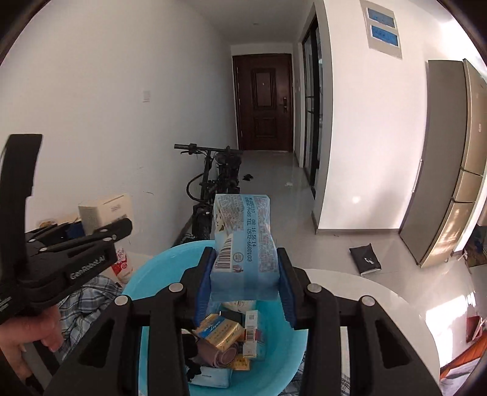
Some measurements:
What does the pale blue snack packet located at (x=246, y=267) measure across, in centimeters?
That'd be about 3.7 cm.

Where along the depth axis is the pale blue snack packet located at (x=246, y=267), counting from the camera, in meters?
Its depth is about 0.097 m.

